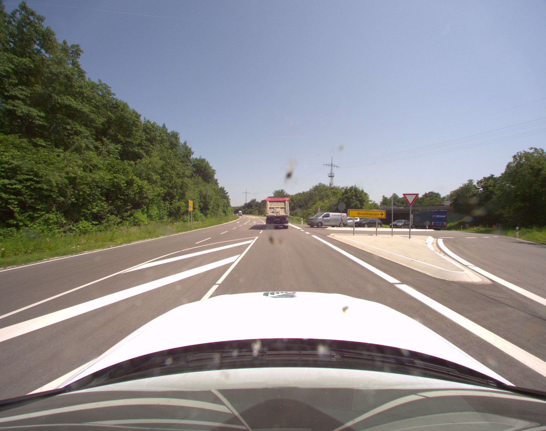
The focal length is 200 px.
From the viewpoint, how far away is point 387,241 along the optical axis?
402 inches

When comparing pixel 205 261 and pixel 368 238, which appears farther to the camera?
pixel 368 238

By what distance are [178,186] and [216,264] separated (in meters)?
26.3

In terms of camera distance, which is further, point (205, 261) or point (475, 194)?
point (475, 194)

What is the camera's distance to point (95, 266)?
6.54m

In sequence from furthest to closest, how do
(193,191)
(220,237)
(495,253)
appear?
(193,191)
(220,237)
(495,253)

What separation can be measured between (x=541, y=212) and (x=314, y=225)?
31896mm

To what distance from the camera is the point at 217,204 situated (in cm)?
5528

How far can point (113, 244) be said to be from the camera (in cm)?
1244

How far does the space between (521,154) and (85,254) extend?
4484cm

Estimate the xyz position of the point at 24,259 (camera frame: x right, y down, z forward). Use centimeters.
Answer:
(-927, 165, 752)

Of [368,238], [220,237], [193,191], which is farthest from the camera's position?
[193,191]

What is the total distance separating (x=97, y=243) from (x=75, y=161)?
5885 mm

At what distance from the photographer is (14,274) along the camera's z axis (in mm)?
5741

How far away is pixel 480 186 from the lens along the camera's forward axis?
51521 mm

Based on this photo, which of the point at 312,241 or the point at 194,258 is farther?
the point at 312,241

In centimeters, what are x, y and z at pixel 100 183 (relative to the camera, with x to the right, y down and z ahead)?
(-1372, -236, 1590)

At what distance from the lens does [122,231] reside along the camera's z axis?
1652cm

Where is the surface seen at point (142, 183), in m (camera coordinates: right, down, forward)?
(-13.27, -2.99, 20.20)

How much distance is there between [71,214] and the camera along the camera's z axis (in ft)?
56.4

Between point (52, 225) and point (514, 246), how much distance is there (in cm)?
2715

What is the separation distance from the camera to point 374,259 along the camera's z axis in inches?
264

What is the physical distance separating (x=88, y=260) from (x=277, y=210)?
1554 centimetres
